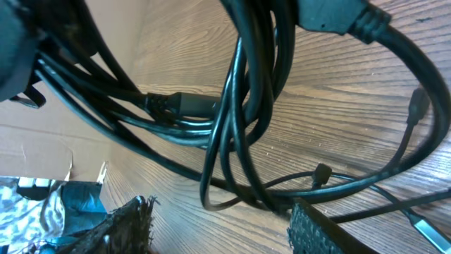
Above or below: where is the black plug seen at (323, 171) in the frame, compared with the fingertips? Above
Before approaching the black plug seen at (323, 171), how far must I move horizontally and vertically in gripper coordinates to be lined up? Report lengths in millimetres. Right: 103 mm / down: 72 mm
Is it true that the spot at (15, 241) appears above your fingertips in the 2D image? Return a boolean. False
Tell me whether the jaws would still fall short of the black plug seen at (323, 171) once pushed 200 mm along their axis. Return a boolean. False
